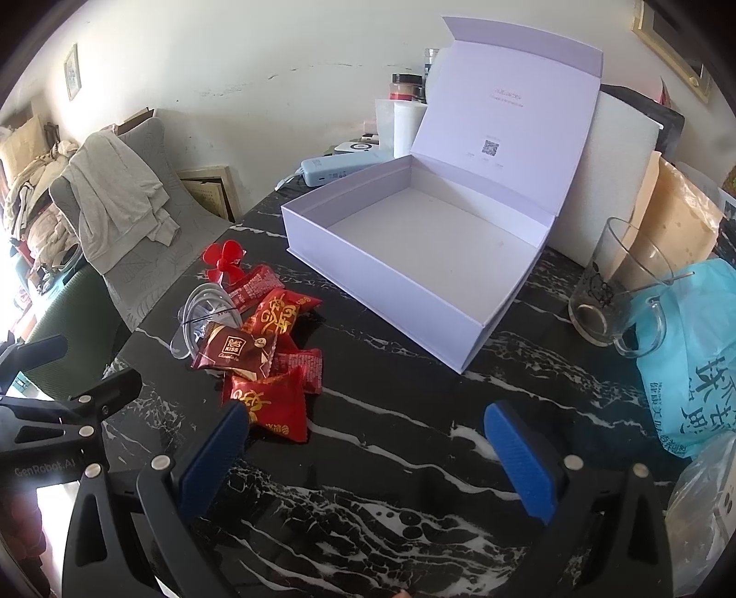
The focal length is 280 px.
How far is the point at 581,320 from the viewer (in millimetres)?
223

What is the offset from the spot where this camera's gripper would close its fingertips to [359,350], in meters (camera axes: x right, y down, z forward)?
(-0.007, -0.011, 0.098)

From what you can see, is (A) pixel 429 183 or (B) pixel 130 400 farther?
(A) pixel 429 183

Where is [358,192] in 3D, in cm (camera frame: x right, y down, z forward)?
(-1.0, -15.7, 33.0)

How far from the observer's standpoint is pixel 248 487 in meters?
0.157

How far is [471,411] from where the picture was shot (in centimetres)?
19.3

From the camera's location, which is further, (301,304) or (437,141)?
(437,141)

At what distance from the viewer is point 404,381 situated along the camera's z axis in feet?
0.687

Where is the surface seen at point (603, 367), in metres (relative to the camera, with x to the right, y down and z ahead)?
(0.237, 0.048, 0.206)

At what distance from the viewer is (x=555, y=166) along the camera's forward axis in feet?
0.801

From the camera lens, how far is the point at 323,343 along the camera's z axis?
230mm

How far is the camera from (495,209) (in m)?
0.322

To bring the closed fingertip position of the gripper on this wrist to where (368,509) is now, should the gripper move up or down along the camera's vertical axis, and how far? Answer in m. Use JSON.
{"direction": "down", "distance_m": 0.086}

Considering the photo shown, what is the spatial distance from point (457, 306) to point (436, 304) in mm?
75

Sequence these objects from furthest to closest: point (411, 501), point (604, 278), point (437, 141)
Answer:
point (437, 141), point (604, 278), point (411, 501)

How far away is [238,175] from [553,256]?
2.942 feet

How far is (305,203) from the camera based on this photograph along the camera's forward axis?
11.01 inches

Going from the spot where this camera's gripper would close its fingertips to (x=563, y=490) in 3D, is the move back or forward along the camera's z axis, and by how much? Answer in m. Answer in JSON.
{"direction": "back", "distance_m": 0.076}

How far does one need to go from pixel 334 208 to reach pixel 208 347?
21.2 cm

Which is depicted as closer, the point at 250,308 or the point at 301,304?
the point at 301,304

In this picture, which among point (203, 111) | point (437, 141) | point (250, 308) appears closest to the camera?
point (250, 308)

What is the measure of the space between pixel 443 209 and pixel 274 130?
1.858ft

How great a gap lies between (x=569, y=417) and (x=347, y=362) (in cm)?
19.5

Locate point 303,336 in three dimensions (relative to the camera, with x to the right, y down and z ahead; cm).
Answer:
(-5.3, 1.5, 23.5)

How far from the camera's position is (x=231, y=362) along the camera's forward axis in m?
0.189

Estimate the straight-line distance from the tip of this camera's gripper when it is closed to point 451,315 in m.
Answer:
0.086

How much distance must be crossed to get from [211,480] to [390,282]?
6.81 inches
